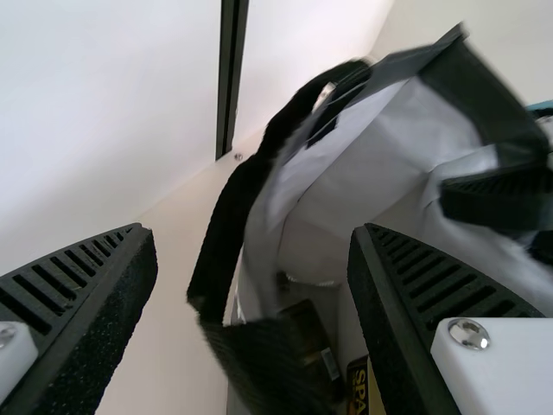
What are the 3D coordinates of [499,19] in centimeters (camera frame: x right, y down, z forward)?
(40.6, -33.2, 60.6)

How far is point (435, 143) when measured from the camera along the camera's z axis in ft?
0.702

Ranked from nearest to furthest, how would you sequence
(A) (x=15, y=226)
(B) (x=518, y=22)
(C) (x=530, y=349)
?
(C) (x=530, y=349) → (A) (x=15, y=226) → (B) (x=518, y=22)

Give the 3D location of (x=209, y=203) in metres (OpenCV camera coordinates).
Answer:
(-0.103, 0.002, 0.520)

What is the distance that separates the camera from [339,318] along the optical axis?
1.476 feet

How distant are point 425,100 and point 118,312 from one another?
198 millimetres

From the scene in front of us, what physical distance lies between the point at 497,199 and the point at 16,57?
32.6 centimetres

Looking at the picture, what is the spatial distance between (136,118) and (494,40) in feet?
2.156

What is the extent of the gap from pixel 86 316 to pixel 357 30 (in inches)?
28.68

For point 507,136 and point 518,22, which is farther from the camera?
point 518,22

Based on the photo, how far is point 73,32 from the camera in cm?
25.5

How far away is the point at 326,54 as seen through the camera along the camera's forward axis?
637 millimetres

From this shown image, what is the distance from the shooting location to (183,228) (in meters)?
0.494

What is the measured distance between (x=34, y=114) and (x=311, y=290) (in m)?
0.370

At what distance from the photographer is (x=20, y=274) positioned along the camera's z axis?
0.084m

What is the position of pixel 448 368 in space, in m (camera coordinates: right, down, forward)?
(0.033, 0.031, 0.063)

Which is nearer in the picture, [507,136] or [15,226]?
[507,136]

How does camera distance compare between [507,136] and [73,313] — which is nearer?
[73,313]

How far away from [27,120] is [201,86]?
0.653 ft

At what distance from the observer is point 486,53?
648 mm

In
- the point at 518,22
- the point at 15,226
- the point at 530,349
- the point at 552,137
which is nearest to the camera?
the point at 530,349

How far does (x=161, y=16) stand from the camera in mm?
308

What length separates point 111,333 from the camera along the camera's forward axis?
0.284ft
